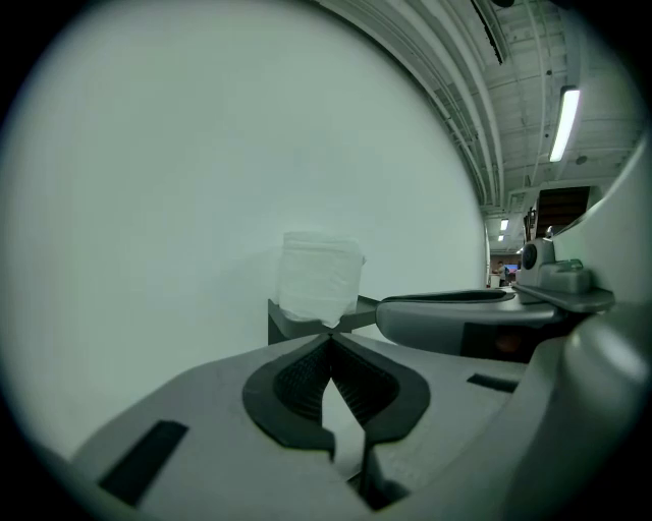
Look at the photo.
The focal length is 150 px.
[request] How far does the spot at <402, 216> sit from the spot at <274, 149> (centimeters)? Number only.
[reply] 38.3
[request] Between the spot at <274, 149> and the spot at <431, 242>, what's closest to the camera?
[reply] spot at <274, 149>
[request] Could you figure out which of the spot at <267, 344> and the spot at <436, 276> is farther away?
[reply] spot at <436, 276>
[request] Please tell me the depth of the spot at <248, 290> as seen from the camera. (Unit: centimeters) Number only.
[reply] 20.3
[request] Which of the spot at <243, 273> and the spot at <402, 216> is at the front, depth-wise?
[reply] spot at <243, 273>
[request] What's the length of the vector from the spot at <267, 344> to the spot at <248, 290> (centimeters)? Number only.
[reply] 9.3
